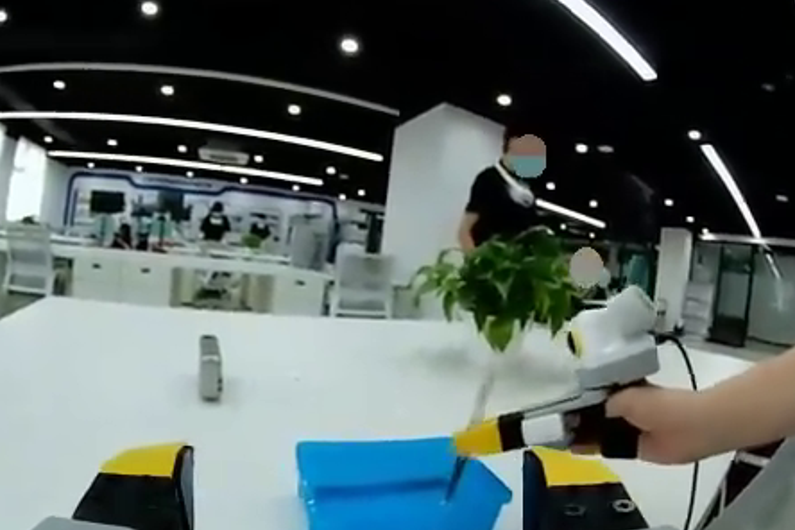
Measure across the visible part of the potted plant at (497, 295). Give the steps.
True span ≈ 22.7 cm
Opposite edges: (481, 246), (514, 347)
Span in the image = √((514 − 481)² + (347 − 246)²) = 106 px
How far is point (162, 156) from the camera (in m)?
4.888
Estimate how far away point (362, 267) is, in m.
3.119
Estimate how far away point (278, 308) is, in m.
2.836
